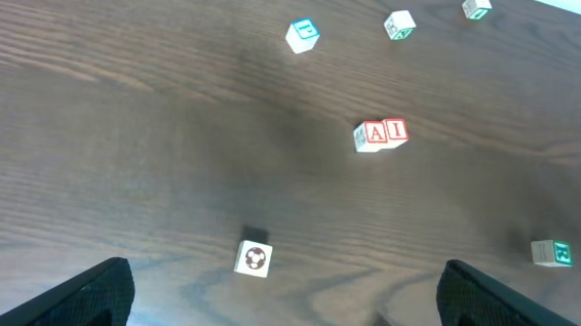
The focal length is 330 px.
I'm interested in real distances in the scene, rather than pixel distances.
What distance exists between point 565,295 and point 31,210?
65.2 centimetres

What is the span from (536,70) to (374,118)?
359 mm

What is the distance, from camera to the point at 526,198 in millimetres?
492

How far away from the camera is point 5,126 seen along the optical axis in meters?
0.33

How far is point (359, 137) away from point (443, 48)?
9.84 inches

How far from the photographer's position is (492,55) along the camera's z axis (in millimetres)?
568

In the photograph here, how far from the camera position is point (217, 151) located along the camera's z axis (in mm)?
383

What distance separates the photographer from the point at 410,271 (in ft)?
1.33

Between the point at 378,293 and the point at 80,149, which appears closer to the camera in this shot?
the point at 80,149

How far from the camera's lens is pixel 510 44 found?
0.59 meters

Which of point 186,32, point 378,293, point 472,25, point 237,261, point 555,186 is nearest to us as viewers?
point 237,261

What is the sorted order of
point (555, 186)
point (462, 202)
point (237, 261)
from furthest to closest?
1. point (555, 186)
2. point (462, 202)
3. point (237, 261)

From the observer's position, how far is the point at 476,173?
480 mm

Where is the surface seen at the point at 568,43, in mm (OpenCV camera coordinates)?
(530, -229, 640)

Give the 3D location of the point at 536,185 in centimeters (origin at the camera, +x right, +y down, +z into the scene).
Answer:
(37.0, 3.3, 50.6)

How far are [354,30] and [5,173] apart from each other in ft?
1.53

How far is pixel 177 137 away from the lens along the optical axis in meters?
0.38

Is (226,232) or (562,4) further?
(562,4)

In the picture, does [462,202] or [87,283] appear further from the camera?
[462,202]

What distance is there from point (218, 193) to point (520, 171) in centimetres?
44.9

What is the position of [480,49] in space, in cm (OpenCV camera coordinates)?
(32.2, -19.2, 56.5)

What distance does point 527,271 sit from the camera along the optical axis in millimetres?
453

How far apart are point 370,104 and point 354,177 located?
0.11 metres
